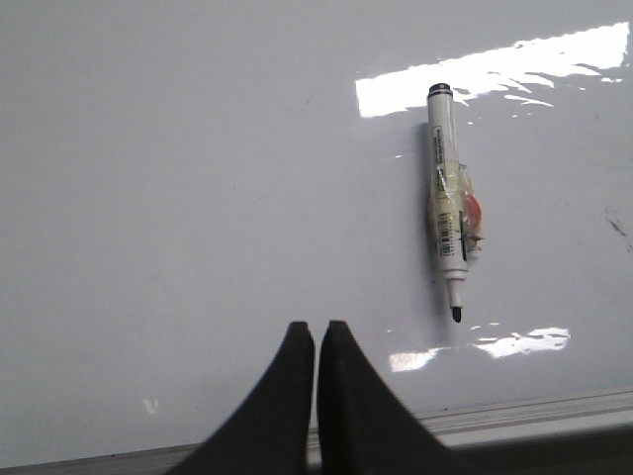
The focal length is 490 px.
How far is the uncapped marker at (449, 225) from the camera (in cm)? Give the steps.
Physical size ≈ 13.5 cm
Edges: (435, 84), (459, 322)
Size in the image = sqrt((459 - 435)^2 + (322 - 84)^2) = 239 px
Distance = focal length * physical size / size in the image = 490 * 13.5 / 239 = 27.7 cm
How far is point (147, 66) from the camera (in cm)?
33.4
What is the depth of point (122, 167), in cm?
31.0
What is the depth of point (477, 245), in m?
0.28
